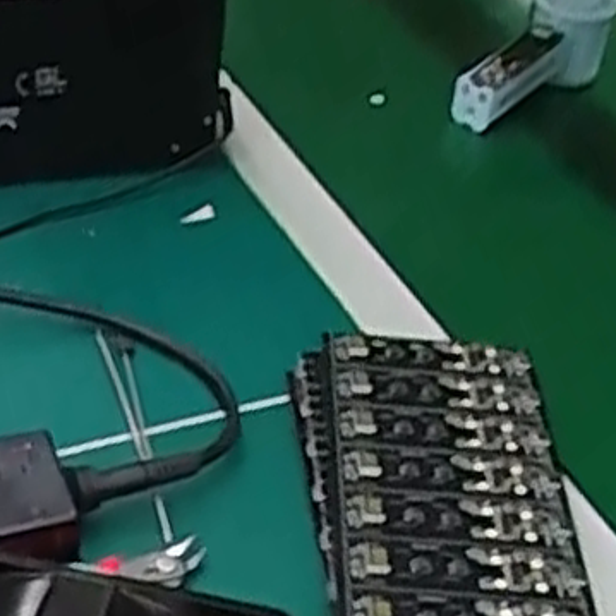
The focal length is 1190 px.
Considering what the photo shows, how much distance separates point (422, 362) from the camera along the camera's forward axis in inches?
22.04

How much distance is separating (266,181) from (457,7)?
787 mm

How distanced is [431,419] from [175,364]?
4.82 inches

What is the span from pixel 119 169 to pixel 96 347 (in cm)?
15.3

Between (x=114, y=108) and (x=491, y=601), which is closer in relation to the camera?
(x=491, y=601)

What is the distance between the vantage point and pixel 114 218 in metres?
0.653

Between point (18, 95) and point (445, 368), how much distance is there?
0.878ft

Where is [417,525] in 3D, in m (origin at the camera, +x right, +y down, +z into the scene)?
(0.044, 0.088, 0.482)

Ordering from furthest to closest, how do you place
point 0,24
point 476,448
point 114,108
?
point 114,108
point 0,24
point 476,448

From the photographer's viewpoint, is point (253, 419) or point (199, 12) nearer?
point (253, 419)

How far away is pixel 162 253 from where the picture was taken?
2.165 feet

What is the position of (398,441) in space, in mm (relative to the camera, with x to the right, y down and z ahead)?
(39, 58, 515)

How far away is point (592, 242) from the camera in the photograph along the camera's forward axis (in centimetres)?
79.2

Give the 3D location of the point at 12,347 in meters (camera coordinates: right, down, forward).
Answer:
(-0.140, 0.019, 0.558)

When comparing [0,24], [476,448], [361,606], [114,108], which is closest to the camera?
[361,606]

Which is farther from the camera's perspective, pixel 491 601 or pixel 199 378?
pixel 199 378

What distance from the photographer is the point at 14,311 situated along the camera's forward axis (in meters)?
0.566

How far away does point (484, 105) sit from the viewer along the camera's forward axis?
77.9 cm

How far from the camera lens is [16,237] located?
0.630 meters

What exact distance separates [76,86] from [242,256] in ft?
0.446

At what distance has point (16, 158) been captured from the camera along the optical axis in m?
0.658

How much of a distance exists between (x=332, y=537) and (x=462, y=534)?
52mm

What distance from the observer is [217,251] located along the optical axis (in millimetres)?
677
